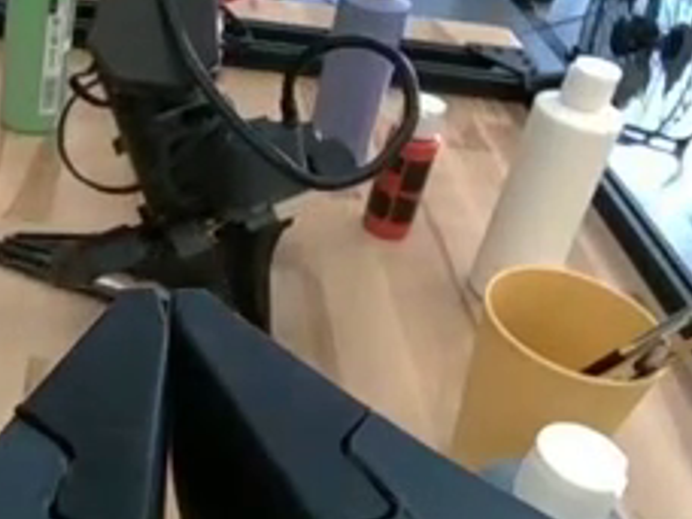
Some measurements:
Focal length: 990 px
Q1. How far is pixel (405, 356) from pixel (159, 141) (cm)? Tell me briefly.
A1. Estimated: 19.8 cm.

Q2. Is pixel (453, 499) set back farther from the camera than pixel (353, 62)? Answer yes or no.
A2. no

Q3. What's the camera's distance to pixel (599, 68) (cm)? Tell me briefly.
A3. 60.1 cm from the camera.

